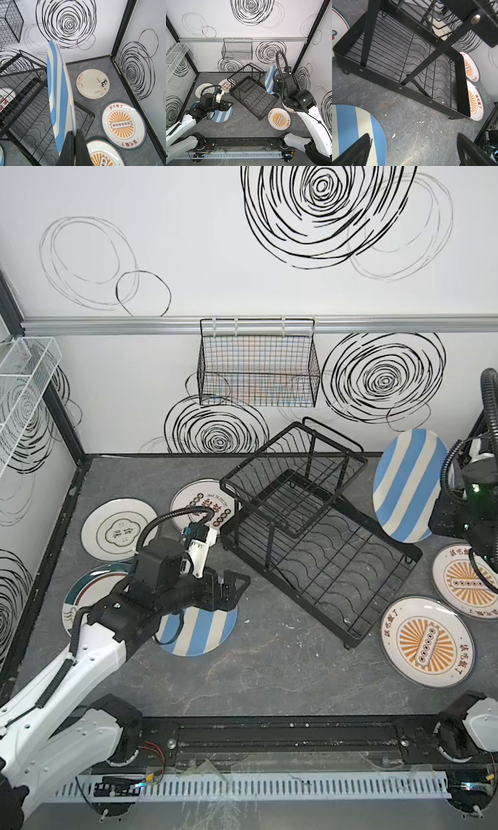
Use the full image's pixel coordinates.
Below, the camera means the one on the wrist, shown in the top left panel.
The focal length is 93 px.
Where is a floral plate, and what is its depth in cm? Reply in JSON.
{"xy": [93, 84], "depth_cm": 57.0}
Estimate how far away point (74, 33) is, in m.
0.56
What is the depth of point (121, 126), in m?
0.44
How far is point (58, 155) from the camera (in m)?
0.41
